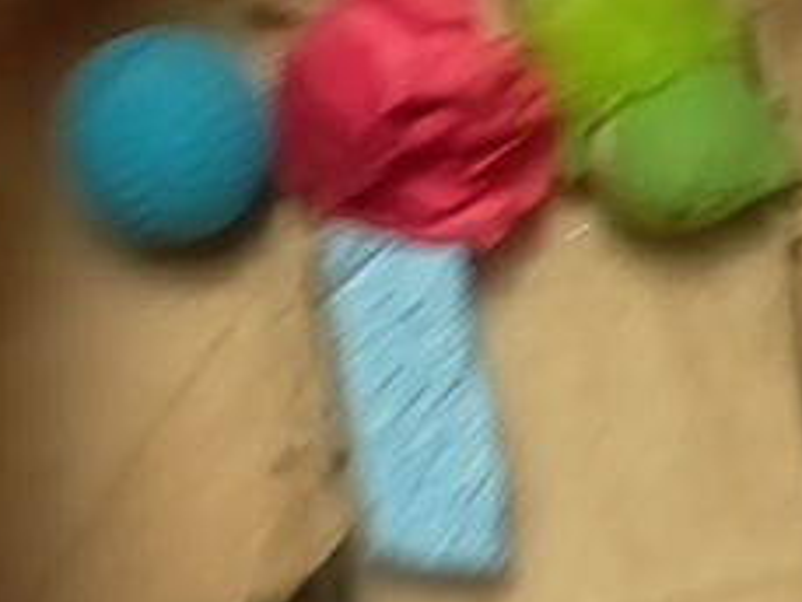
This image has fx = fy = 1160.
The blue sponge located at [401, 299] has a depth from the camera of 22.9 centimetres.
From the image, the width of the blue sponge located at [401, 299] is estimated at 2.8 centimetres.
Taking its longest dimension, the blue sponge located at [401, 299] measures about 6.8 centimetres.
